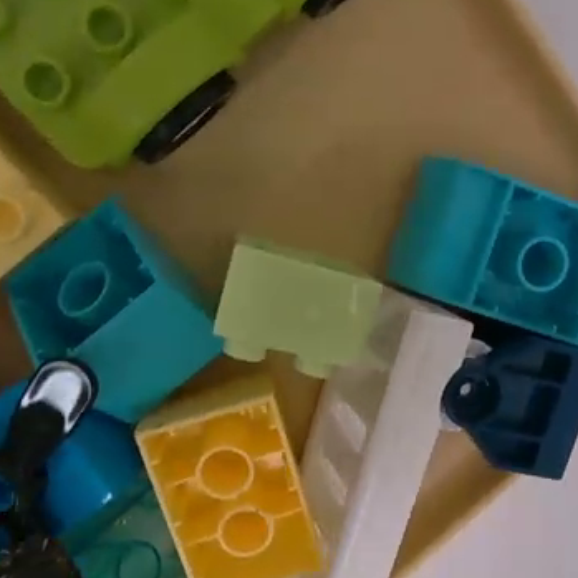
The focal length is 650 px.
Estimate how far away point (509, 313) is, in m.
0.157
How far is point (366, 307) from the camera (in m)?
0.139
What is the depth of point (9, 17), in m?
0.119
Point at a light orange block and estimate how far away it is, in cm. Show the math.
Pixel: (214, 447)
Opposite edges: (164, 512), (295, 472)
Span in the image = √((295 − 164)² + (512 − 472)²) = 137 px
Real span ≈ 3.2 cm
Distance = focal length × real span / span in the image = 650 × 3.2 / 137 = 15.2 cm
